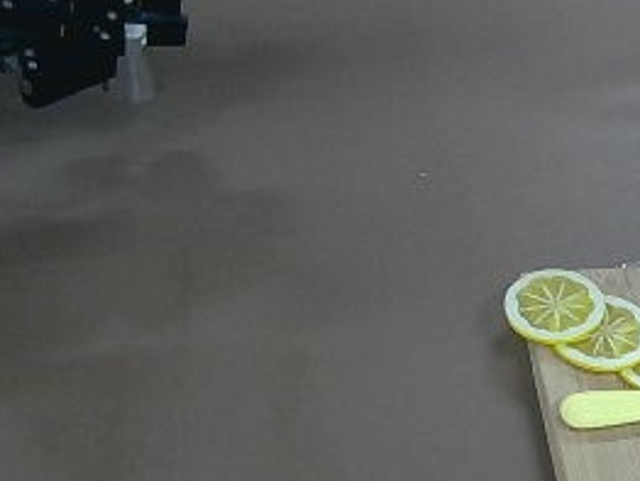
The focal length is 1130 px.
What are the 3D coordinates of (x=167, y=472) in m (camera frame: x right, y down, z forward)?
(-0.076, 0.118, 0.585)

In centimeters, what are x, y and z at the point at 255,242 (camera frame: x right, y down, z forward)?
(-3.9, 0.2, 70.7)

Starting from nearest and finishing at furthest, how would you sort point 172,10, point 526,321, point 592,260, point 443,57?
point 526,321, point 592,260, point 172,10, point 443,57

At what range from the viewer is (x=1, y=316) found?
2.193 ft

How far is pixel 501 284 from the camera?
2.212 ft

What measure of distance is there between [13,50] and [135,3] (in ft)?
0.265

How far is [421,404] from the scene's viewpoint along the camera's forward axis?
0.612 m

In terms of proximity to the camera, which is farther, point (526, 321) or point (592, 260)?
point (592, 260)

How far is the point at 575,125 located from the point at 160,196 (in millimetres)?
288

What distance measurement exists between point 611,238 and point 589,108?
0.137 metres

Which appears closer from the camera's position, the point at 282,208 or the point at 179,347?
the point at 179,347

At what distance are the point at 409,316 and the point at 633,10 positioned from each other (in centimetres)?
38.6

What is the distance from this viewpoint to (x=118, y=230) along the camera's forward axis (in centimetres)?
71.9

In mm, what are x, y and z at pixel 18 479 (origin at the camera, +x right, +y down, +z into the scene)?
(-148, 120, 587)

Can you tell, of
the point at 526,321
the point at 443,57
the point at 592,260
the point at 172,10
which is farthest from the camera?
the point at 443,57

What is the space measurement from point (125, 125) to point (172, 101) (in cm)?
4.0

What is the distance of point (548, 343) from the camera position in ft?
2.000

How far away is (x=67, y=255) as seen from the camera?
704 millimetres

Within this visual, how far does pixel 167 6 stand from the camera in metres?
0.736

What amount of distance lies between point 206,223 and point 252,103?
12.6 cm

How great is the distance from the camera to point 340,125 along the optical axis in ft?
2.595

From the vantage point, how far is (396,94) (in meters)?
0.816
